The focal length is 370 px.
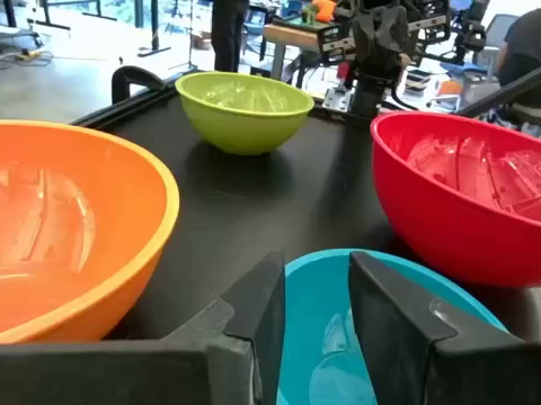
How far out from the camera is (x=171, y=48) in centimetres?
415.7

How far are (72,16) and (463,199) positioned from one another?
541.0 centimetres

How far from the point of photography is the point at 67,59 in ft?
13.169

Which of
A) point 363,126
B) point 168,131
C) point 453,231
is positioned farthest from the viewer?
point 363,126

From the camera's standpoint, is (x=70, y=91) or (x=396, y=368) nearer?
(x=396, y=368)

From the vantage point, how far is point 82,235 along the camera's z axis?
0.277 metres

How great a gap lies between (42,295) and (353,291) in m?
0.229

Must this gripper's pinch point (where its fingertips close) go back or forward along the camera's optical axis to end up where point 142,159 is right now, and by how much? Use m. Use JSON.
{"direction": "forward", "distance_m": 0.150}

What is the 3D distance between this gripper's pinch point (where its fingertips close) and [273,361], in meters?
0.036

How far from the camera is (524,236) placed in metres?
0.258

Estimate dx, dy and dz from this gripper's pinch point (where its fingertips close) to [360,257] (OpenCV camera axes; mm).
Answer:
(11, -5, -9)

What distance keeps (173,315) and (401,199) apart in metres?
0.217

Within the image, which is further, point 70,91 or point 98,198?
point 70,91

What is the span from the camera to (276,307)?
8.1 centimetres

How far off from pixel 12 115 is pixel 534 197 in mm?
3158

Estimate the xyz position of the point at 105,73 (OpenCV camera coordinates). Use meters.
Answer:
(-1.725, -1.349, 3.867)

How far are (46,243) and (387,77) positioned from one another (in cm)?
60.3

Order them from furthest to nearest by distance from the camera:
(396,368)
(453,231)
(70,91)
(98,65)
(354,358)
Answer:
1. (98,65)
2. (70,91)
3. (453,231)
4. (354,358)
5. (396,368)

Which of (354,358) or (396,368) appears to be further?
(354,358)

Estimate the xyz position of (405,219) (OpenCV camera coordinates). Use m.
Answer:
(0.126, 0.016, 0.338)

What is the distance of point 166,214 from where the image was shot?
19.9 cm

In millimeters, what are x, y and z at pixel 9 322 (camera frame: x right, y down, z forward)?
(-157, 72, 221)

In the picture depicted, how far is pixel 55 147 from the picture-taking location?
287 mm

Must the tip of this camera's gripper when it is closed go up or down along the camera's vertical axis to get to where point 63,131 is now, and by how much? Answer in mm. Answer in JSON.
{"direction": "up", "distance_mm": 75}

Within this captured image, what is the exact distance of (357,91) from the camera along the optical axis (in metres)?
0.701

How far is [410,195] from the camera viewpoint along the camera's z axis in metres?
0.315

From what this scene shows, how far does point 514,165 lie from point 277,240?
31.5 cm
